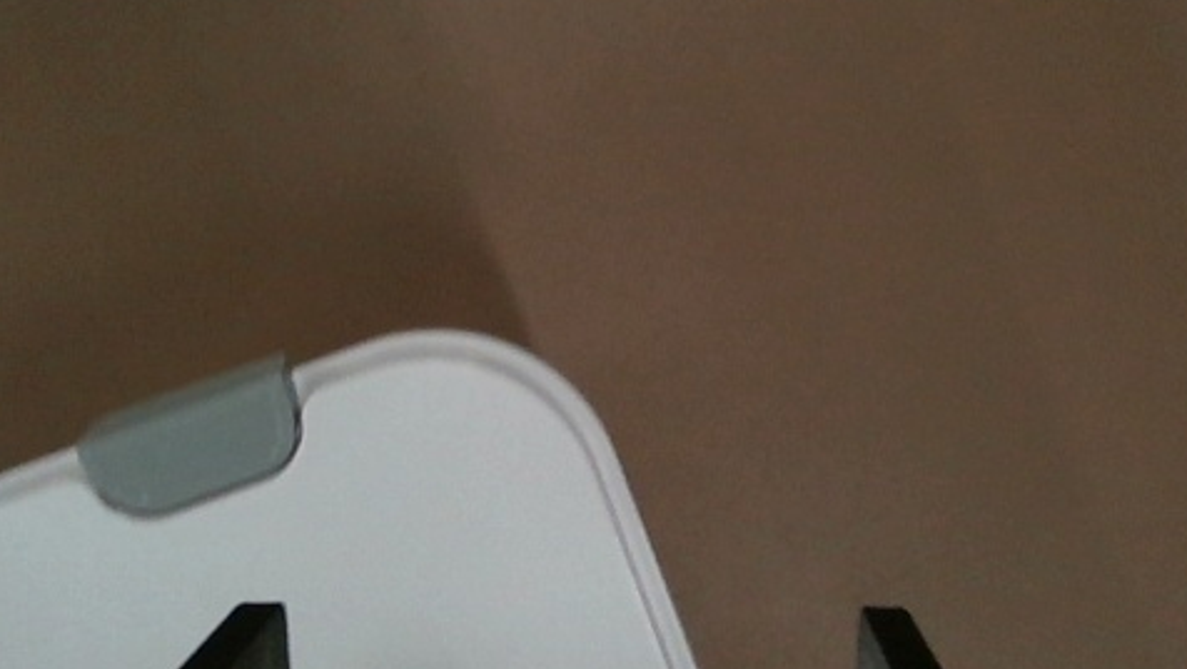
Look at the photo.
A scan reads the image's pixels row by row starting from the bottom. Which does it reach first, the grey clip at (213, 438) or the white lid at (452, 545)?
(1) the white lid
(2) the grey clip
(1)
Viewed upside down, would the grey clip at (213, 438) look higher in the photo than the white lid at (452, 545)?
(1) no
(2) yes
(1)
Starting at the grey clip at (213, 438) in the picture, which direction, right or left, leads horizontally to the white lid at (452, 545)?
(1) left
(2) right
(2)
